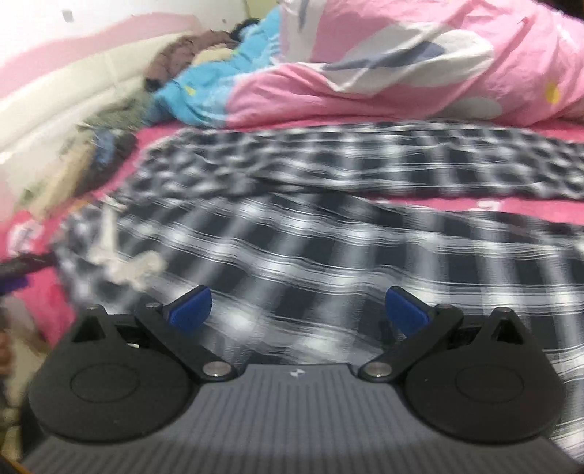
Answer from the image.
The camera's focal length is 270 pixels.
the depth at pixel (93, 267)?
Approximately 10.3 inches.

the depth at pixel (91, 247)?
Approximately 11.7 inches.

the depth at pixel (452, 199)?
Approximately 9.8 inches.

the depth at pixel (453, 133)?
Approximately 14.6 inches.

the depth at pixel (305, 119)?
Approximately 20.7 inches.

